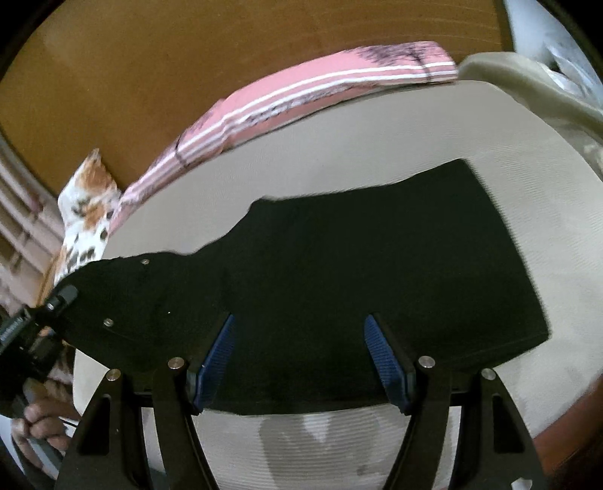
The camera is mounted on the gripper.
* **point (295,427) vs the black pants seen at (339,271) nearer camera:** point (295,427)
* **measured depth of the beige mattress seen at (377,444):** 11.7 centimetres
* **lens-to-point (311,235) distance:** 23.6 centimetres
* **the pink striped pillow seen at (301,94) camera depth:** 37.0 centimetres
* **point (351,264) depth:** 20.4 centimetres
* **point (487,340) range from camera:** 12.1 centimetres
